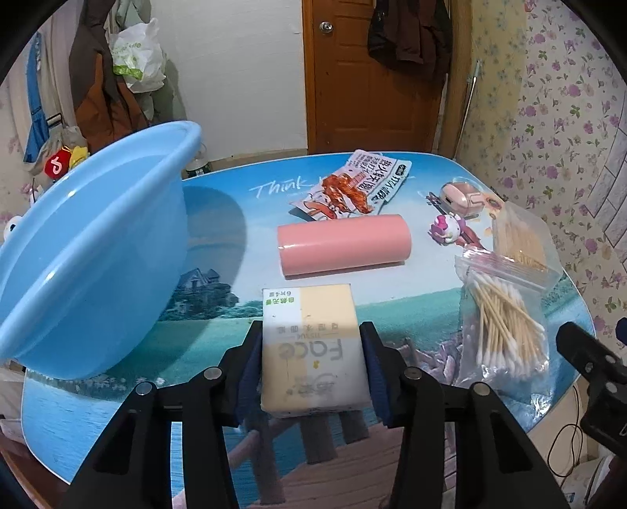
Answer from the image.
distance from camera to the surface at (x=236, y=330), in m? Close to 0.141 m.
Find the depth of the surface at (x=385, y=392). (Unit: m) I'd estimate 0.070 m.
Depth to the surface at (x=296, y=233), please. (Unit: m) Approximately 0.153 m.
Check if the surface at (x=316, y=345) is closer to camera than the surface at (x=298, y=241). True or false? True.
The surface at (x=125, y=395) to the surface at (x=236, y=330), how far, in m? About 0.094 m.
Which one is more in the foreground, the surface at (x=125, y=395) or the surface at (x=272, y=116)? It's the surface at (x=125, y=395).
